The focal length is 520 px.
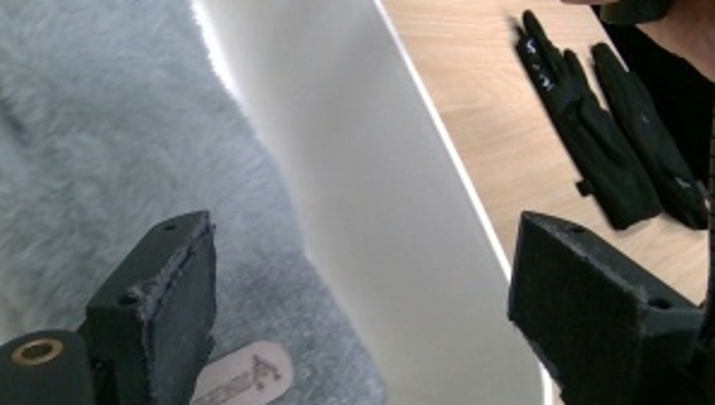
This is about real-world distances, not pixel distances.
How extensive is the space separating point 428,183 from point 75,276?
12.2cm

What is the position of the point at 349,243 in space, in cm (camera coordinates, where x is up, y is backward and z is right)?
(-1.8, -22.4, -0.4)

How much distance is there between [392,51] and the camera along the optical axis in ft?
0.659

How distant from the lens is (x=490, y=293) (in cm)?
18.2

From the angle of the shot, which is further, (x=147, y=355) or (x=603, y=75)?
(x=603, y=75)

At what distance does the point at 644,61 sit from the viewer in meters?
0.662

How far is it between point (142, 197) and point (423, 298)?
0.354ft

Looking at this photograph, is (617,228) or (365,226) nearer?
(365,226)

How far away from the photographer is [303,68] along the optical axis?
0.231 meters

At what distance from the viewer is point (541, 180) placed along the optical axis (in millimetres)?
416

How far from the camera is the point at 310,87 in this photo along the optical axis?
230 mm

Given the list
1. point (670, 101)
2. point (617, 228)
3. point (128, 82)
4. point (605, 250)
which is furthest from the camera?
point (670, 101)

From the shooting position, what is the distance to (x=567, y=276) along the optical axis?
0.284 ft

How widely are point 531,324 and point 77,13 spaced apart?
16.4 cm

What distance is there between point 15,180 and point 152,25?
7.1cm

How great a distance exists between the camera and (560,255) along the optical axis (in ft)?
0.290

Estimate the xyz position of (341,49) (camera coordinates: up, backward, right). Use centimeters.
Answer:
(6.3, -21.5, -0.7)

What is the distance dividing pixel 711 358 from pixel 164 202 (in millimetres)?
140

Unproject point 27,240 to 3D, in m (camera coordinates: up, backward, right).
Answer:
(-0.011, -0.140, -0.093)

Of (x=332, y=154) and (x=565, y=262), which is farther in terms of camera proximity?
(x=332, y=154)

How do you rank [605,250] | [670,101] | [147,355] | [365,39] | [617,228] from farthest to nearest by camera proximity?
[670,101]
[617,228]
[365,39]
[605,250]
[147,355]

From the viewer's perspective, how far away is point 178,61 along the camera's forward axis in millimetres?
178
